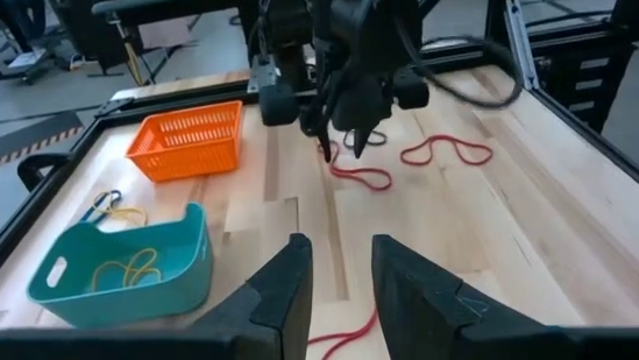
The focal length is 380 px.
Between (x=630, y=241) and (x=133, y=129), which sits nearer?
(x=630, y=241)

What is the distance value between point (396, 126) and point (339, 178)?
14.1 centimetres

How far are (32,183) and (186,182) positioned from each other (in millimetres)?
267

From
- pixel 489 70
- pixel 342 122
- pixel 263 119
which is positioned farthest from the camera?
pixel 489 70

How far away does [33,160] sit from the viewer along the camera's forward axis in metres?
0.559

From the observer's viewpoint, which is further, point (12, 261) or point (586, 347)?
point (12, 261)

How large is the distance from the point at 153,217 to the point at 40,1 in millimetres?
4756

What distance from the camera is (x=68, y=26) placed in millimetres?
3362

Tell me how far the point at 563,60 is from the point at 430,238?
0.502 metres

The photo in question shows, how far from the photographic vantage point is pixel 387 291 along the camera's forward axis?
0.090 metres

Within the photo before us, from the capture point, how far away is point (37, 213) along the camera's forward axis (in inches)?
19.62

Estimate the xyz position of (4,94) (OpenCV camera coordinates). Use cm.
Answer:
(-303.3, -81.7, 350.2)

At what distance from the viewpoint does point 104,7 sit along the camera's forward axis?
36.35 inches

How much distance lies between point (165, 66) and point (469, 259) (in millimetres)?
3612

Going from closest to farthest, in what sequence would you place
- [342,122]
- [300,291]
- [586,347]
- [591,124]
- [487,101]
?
[586,347]
[300,291]
[342,122]
[487,101]
[591,124]

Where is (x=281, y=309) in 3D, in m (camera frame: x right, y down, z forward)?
(-0.007, 0.022, 0.064)

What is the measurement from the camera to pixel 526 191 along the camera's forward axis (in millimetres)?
416

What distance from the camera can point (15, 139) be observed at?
274.6 centimetres

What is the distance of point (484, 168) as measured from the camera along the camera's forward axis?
456 mm

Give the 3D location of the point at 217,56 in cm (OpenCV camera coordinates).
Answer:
(-94.3, -113.3, 344.0)

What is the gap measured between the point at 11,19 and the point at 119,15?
378.9 cm

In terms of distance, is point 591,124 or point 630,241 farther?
point 591,124

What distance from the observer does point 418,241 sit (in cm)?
38.0
